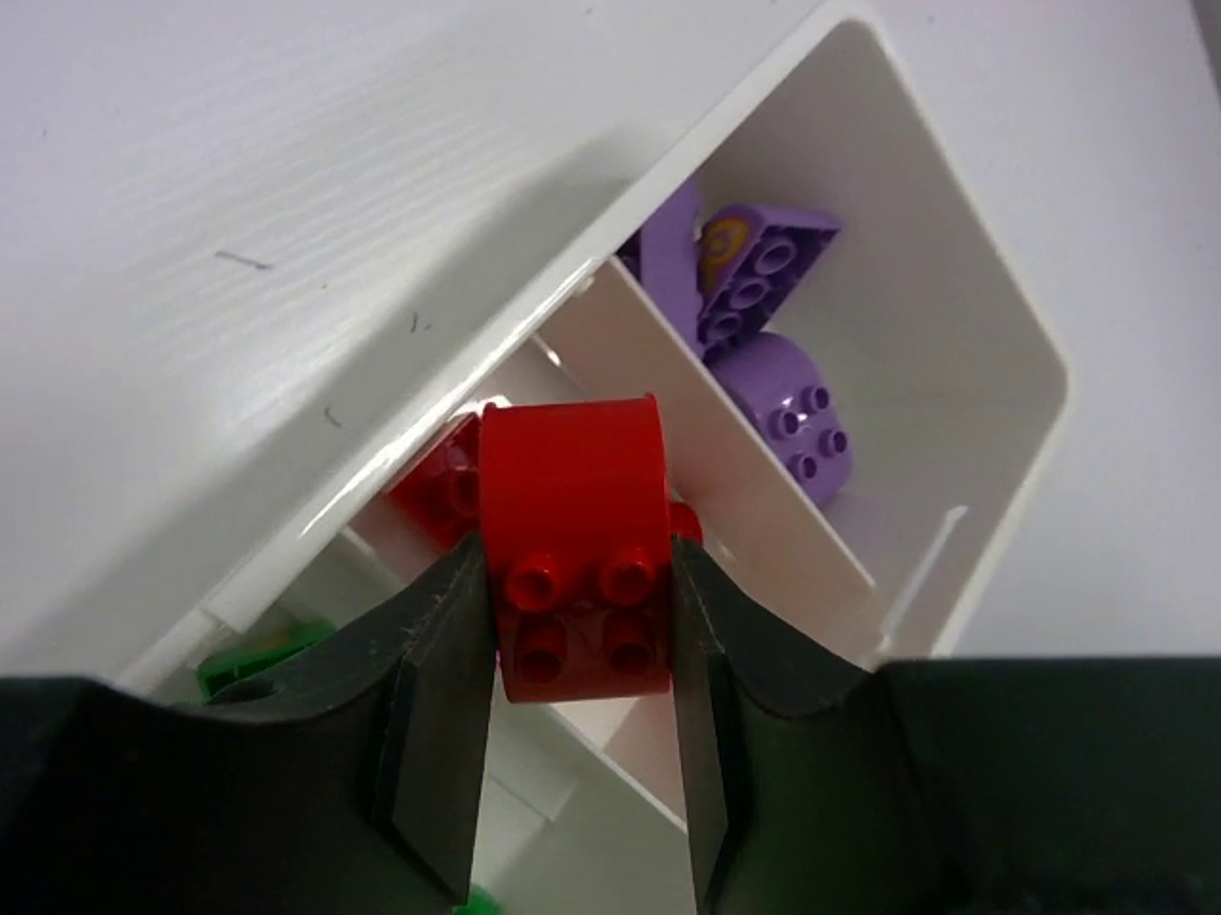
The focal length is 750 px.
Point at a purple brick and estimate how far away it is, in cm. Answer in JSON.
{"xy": [769, 376], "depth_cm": 23.4}
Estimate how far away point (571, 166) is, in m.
0.246
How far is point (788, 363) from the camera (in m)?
0.238
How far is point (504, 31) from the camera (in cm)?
23.5
